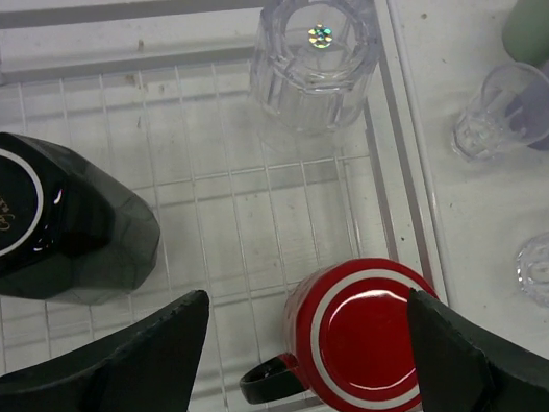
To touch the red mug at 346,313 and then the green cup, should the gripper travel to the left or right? Right
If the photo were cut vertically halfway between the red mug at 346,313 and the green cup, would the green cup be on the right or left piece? Right
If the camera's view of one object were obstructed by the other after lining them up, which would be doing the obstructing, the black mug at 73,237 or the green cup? The black mug
